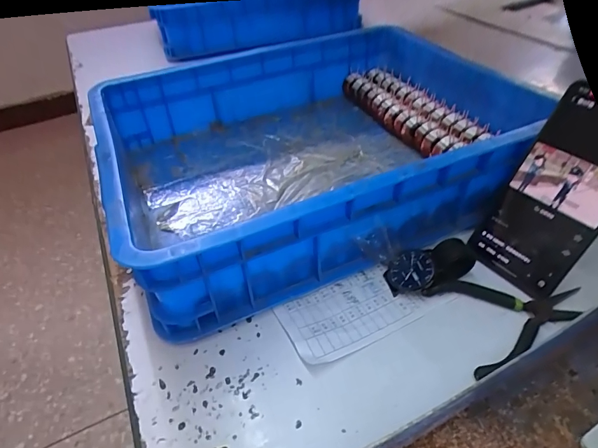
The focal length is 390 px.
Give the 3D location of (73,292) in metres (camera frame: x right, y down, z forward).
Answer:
(-0.765, 0.232, 1.327)

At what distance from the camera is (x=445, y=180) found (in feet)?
1.07

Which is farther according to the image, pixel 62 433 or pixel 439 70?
pixel 62 433

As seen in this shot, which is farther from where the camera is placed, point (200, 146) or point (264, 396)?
point (200, 146)

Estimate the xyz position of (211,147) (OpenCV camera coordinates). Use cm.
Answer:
(-11.4, -10.0, 51.1)

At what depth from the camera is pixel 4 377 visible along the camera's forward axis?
43.51 inches

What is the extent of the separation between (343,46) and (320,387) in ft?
1.47

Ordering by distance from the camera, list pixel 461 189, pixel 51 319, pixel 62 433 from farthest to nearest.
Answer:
pixel 51 319
pixel 62 433
pixel 461 189

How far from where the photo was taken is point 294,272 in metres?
0.32

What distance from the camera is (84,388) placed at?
106.2 cm

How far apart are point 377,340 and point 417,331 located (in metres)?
0.03

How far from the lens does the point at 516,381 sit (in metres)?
0.27

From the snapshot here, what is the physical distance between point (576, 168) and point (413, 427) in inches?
9.18

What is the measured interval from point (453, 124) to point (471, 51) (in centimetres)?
73.5

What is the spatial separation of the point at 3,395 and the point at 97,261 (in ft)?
1.64

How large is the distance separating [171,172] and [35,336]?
1.07 meters

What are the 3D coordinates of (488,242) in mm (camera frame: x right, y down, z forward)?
(170, 17, 349)

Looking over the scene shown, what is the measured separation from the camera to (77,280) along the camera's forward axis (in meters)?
1.40

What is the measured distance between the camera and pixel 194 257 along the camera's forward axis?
0.835 feet

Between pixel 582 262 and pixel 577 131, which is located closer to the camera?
pixel 577 131

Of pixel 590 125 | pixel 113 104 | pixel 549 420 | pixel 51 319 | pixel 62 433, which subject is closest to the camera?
pixel 549 420

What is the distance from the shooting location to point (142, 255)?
250mm

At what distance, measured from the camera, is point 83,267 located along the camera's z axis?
1440mm
